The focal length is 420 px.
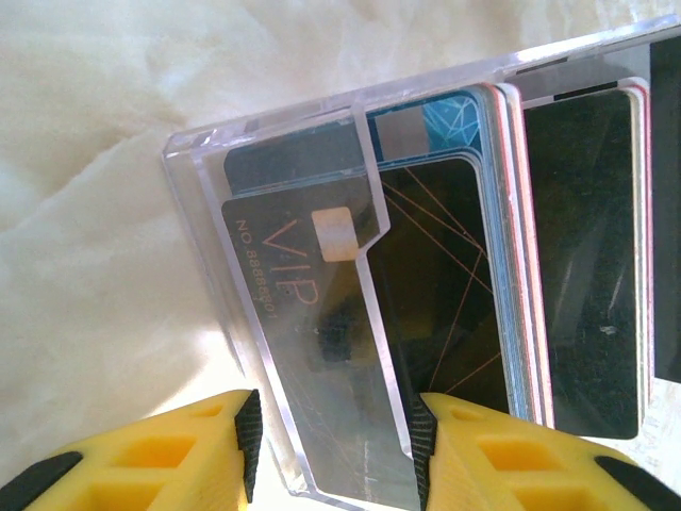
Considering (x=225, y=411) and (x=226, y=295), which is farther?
(x=226, y=295)

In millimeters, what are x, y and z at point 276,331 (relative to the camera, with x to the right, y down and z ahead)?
(-13, 17, 96)

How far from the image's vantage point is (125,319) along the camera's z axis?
0.090 metres

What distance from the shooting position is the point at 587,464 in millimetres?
60

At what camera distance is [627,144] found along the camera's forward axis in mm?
81

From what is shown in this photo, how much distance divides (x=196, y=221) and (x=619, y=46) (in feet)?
0.328

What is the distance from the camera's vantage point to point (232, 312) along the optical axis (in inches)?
4.13

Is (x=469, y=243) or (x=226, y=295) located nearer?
(x=469, y=243)

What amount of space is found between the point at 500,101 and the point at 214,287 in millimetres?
73

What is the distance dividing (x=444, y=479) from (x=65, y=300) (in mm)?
79

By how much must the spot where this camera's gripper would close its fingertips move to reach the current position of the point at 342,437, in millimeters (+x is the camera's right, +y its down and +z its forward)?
(1, 7, 4)

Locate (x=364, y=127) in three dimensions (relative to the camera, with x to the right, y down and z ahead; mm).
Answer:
(5, -22, 71)

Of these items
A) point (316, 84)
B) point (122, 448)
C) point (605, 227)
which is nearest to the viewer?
point (122, 448)

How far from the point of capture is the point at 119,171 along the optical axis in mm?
86

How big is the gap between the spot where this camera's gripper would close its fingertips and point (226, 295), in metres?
0.038

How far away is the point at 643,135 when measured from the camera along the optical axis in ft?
0.263

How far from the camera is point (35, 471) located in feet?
0.192

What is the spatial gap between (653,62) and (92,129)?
118 millimetres

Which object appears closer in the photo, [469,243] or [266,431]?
[469,243]

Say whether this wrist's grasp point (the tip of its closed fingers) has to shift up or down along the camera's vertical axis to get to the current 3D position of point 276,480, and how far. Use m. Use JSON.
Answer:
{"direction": "down", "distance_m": 0.029}

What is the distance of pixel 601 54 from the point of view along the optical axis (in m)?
0.089

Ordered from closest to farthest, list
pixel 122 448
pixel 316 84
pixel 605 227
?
pixel 122 448 → pixel 605 227 → pixel 316 84

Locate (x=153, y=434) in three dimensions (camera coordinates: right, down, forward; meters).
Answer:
(-0.030, 0.029, 0.070)

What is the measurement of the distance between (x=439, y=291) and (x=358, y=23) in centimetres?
8.8

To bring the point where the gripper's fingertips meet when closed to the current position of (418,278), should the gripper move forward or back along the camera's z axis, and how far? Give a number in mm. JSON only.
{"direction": "back", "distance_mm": 17}

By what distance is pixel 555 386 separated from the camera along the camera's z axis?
0.099 metres

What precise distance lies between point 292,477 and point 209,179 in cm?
8.8
